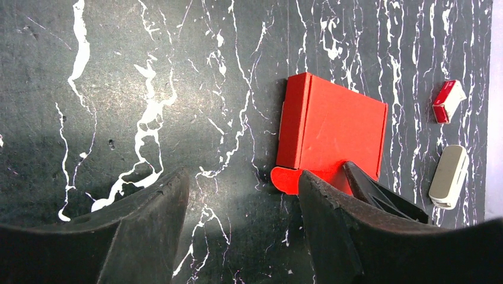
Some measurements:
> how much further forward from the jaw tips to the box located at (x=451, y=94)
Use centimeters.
24.0 centimeters
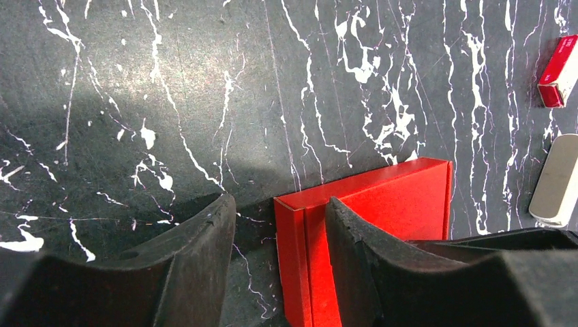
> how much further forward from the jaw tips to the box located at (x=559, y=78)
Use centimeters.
17.7 centimeters
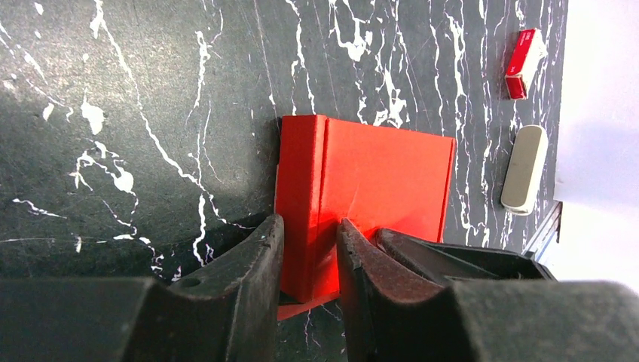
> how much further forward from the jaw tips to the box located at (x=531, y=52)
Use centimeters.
25.1 centimeters
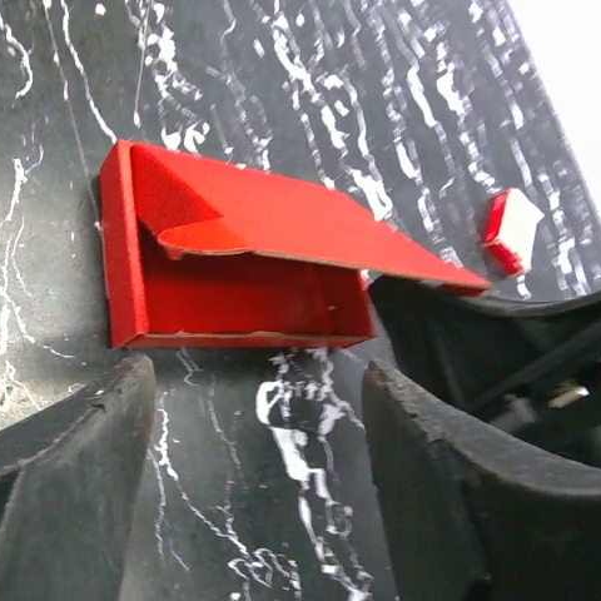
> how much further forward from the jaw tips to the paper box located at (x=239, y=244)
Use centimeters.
4.0 centimeters
